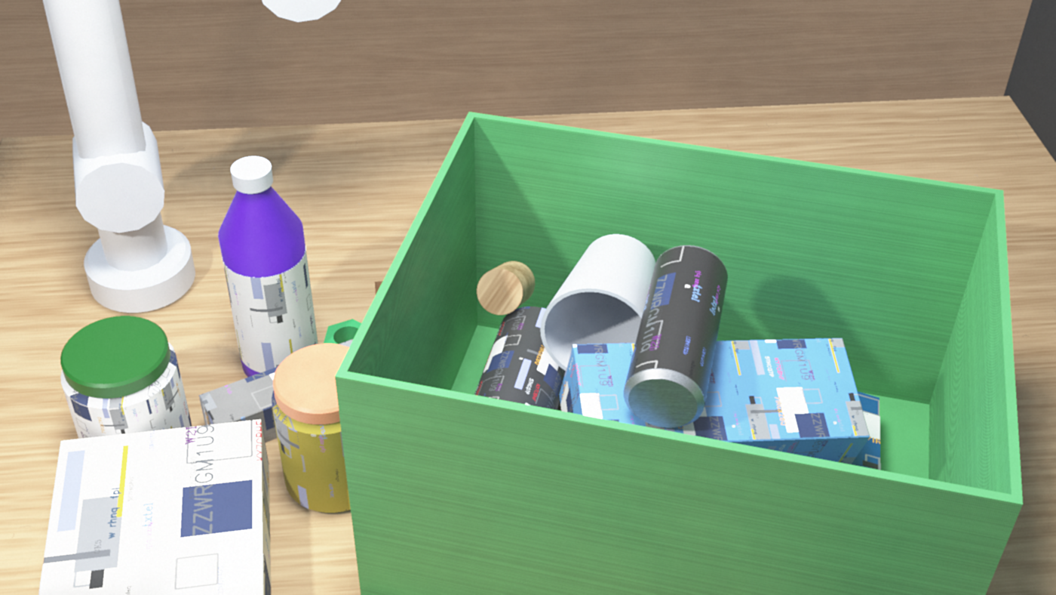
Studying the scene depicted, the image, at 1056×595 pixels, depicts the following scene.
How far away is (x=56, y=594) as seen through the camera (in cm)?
85.3

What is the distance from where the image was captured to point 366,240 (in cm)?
122.5

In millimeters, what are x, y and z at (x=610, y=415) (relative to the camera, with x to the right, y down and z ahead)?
(55, 78, 851)

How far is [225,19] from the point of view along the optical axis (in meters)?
2.86

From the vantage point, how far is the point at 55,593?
2.801 ft

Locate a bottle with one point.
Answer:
[265, 270]

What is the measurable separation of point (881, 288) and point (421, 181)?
0.50 m

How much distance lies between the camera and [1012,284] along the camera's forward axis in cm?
118.9

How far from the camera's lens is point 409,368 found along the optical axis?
92.3cm

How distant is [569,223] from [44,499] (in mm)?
459

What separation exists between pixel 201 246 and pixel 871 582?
711 millimetres

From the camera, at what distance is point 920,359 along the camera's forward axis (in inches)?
40.85

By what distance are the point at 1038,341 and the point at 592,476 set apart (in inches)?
21.50

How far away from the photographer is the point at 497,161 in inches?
39.84

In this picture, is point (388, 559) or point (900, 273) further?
point (900, 273)

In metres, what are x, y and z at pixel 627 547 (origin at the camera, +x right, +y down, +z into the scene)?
(0.063, 0.158, 0.812)

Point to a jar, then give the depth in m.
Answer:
(123, 379), 0.939 m

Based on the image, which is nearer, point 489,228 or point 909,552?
point 909,552

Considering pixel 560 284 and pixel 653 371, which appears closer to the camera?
pixel 653 371
